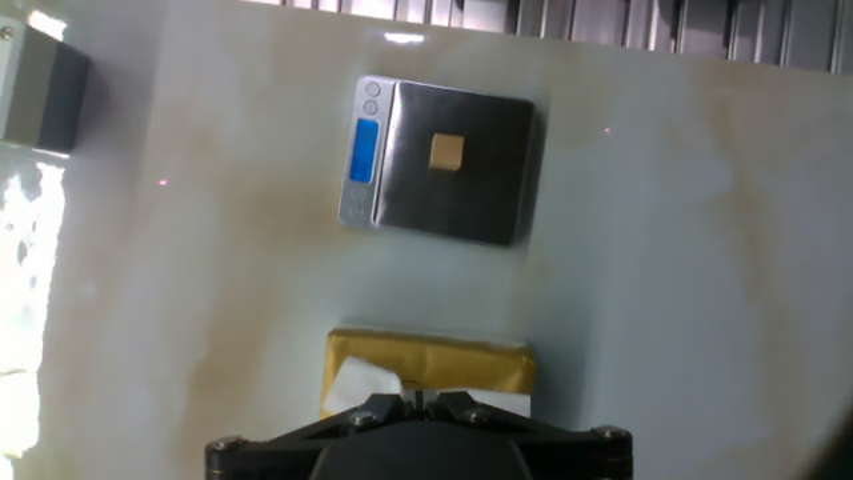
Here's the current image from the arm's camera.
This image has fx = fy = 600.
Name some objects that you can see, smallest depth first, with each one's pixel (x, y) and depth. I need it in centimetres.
- gray metal box: [43, 78]; 36.6 cm
- small wooden cube: [445, 150]; 39.6 cm
- silver digital scale: [421, 158]; 40.8 cm

